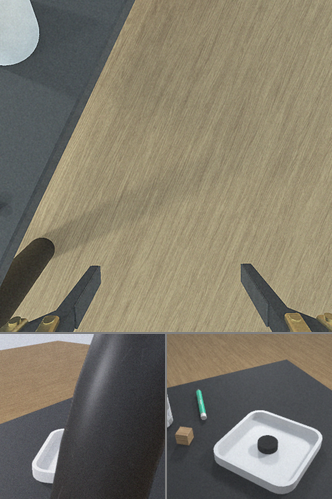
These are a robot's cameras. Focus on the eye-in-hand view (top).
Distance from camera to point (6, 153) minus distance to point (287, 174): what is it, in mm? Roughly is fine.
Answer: About -828 millimetres
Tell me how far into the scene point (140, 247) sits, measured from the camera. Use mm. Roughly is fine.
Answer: About 878 millimetres
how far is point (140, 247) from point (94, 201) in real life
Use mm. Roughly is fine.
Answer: About 248 millimetres
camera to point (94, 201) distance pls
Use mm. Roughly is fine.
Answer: About 839 millimetres
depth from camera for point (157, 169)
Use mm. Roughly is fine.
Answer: About 884 millimetres
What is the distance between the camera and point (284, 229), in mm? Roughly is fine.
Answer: About 1005 millimetres
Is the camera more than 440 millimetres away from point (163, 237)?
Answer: Yes
